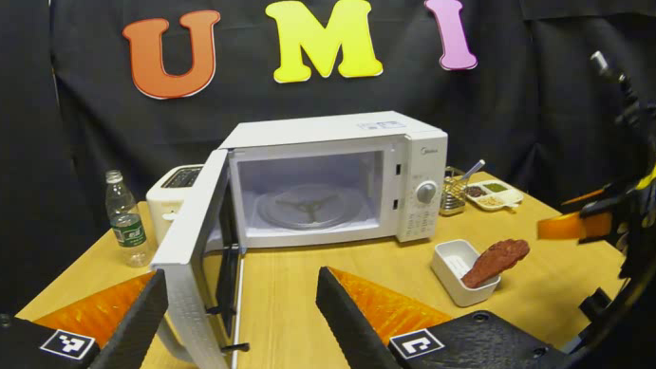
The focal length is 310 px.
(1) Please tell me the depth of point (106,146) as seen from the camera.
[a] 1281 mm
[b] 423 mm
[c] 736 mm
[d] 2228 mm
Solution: c
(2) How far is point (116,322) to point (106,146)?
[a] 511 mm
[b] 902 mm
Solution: b
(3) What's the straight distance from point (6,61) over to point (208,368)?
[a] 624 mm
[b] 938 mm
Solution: b
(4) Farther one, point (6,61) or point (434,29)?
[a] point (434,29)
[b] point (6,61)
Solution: a
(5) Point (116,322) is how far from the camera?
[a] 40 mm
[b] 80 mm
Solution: b
